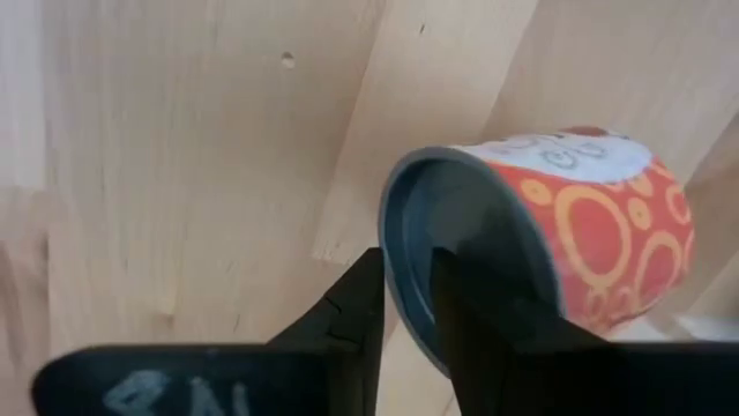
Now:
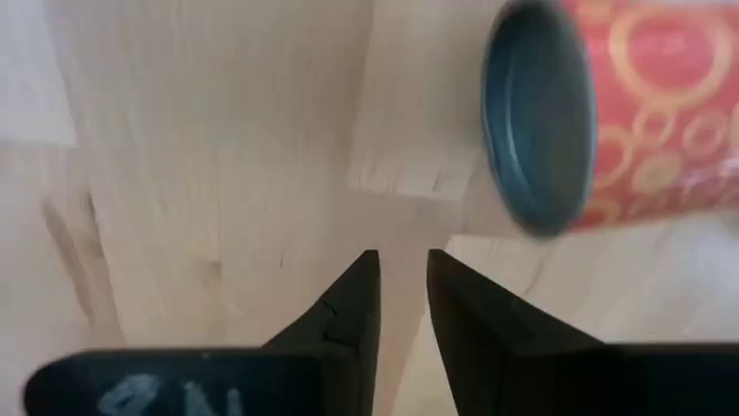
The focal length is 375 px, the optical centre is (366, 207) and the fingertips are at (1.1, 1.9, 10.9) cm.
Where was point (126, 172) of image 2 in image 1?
[92, 220]
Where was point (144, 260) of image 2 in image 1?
[93, 306]
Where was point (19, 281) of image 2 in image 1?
out of view
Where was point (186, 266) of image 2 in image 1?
[137, 315]
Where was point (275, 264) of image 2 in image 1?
[230, 318]
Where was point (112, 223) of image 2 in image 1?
[65, 266]
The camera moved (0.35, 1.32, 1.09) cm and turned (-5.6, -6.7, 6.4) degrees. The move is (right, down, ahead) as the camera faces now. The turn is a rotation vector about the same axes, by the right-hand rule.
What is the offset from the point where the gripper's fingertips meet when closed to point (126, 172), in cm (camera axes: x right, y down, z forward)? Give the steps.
Match in image 1: (92, 220)
Lens distortion: small
Without the rotation = (92, 220) rotated by (5.6, 6.7, -6.4) degrees = (156, 210)
Shift in y = 210 - 172 = 38 px
Pixels from centre = 210 - 207 = 3 px
Depth = (focal length * move down - pixels from centre * move ahead) / shift = (375 * 1.32 - 3 * 1.09) / 38 = (495 - 3.27) / 38 = 491.73 / 38 = 12.9 cm
Right of the camera = (x - centre x) * depth / focal length = (126 - 366) * 12.9 / 375 = -8.3 cm
Down from the camera = (y - centre y) * depth / focal length = (172 - 207) * 12.9 / 375 = -1.2 cm
Offset = (right, down, depth) - fingertips = (-8.3, -1.2, 12.9) - (1.1, 1.9, 10.9) = (-9.4, -3.1, 2.0) cm
Would closing now pinch that exact spot? no
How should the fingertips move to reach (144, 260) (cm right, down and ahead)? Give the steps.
Match in image 1: (93, 306)
Lens distortion: small
Without the rotation = (93, 306) rotated by (5.6, 6.7, -6.4) degrees = (170, 287)
Shift in y = 287 - 260 = 27 px
Pixels from centre = 287 - 207 = 80 px
Depth = (focal length * move down - pixels from centre * move ahead) / shift = (375 * 1.32 - 80 * 1.09) / 27 = (495 - 87.2) / 27 = 407.8 / 27 = 15.1 cm
Right of the camera = (x - centre x) * depth / focal length = (144 - 366) * 15.1 / 375 = -8.9 cm
Down from the camera = (y - centre y) * depth / focal length = (260 - 207) * 15.1 / 375 = 2.1 cm
Offset = (right, down, depth) - fingertips = (-8.9, 2.1, 15.1) - (1.1, 1.9, 10.9) = (-10.0, 0.2, 4.2) cm
Would closing now pinch that exact spot? no
